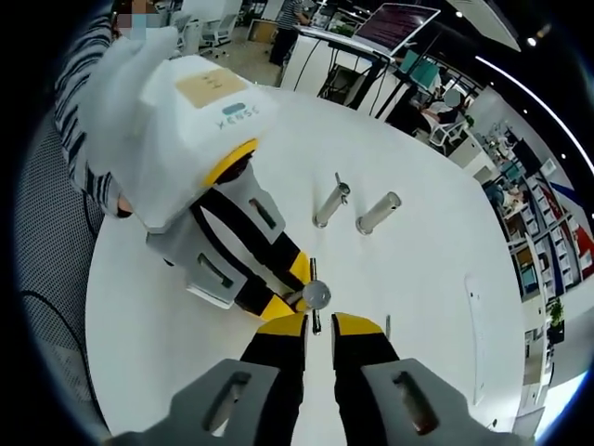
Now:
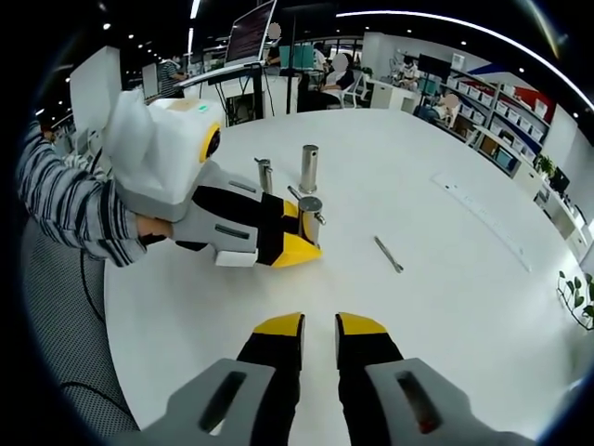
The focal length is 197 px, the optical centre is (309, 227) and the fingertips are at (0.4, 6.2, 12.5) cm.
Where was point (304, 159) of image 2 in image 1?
[381, 203]
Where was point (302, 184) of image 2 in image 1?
[362, 219]
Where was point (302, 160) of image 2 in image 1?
[378, 203]
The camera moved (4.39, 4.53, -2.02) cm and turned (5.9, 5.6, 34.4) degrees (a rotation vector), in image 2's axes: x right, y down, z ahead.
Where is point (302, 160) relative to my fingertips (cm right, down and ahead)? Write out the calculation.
In image 1: (378, 203)
Lens distortion: small
With the camera's turn undone = (378, 203) rotated by (-5.9, -5.6, -34.4) degrees = (339, 195)
Disparity in x = 339 - 302 = 37 px
Pixels from centre = 339 - 309 = 30 px
Depth = (focal length * move right - pixels from centre * move ahead) / disparity = (197 * 4.39 - 30 * (-2.02)) / 37 = (864.83 - (-60.6)) / 37 = 925.43 / 37 = 25.0 cm
Right of the camera: about -0.9 cm
Down from the camera: about -8.8 cm
Offset = (right, down, depth) - fingertips = (-0.9, -8.8, 25.0) - (0.4, 6.2, 12.5) = (-1.3, -15.0, 12.5) cm
If I closed now, would that point be between the fingertips? no
